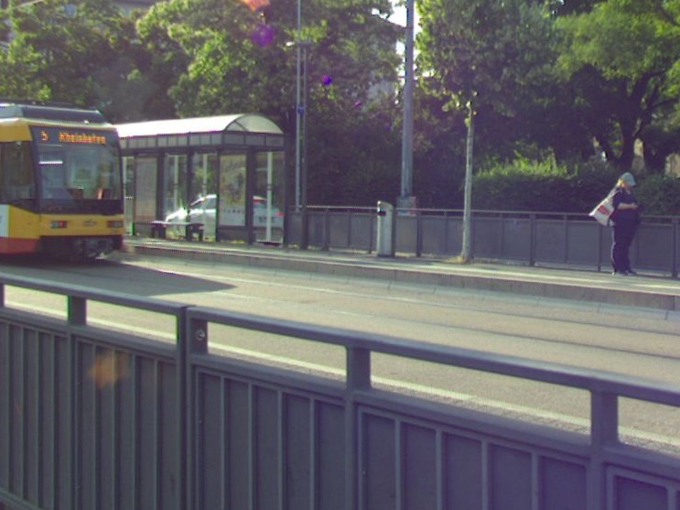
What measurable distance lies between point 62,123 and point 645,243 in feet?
39.2

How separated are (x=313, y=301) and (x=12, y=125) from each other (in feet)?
29.7

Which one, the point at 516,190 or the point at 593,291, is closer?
the point at 593,291

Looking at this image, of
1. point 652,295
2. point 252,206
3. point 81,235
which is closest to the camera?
point 652,295

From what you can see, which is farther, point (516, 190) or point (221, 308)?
point (516, 190)

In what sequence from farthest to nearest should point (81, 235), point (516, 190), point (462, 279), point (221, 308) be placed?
point (516, 190), point (81, 235), point (462, 279), point (221, 308)

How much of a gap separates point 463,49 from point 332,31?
71.3ft

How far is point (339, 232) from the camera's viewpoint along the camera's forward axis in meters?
20.2

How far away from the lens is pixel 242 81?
3740 centimetres

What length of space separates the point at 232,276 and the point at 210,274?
25.5 inches

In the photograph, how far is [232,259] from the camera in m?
18.3

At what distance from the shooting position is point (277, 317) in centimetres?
1188

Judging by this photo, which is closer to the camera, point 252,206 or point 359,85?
point 252,206

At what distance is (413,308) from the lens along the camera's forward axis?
504 inches

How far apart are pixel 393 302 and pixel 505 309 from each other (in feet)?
5.45

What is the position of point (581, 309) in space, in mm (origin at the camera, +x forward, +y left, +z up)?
(12058, -3239, -729)

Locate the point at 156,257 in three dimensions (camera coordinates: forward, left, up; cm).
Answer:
(2036, 387, -3)

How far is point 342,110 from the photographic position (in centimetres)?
3384

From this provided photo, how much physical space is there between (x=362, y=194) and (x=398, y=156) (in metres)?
2.90

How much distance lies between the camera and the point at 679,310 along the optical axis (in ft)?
36.4

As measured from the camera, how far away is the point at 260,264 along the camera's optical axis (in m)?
17.6

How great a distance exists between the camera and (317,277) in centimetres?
1625

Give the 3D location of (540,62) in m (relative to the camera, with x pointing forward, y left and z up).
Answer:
(15.61, -3.54, 3.28)
